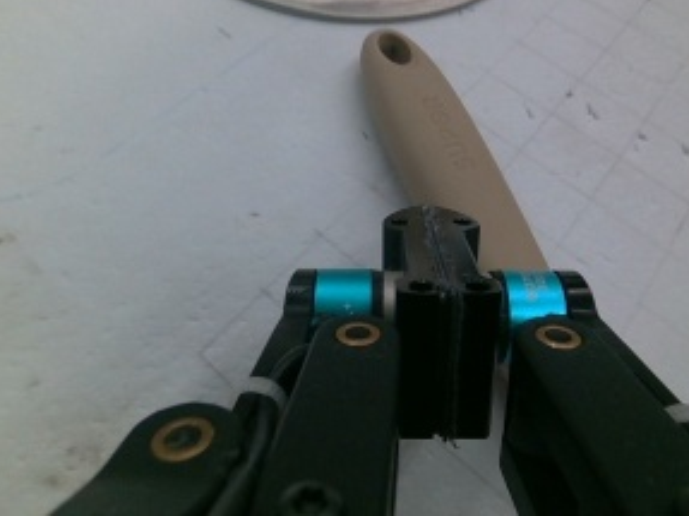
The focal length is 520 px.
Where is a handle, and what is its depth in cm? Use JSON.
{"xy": [440, 154], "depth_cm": 11.3}
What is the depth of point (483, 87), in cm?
16.2
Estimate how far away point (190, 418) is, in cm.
5.6
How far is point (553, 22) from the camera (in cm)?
18.1
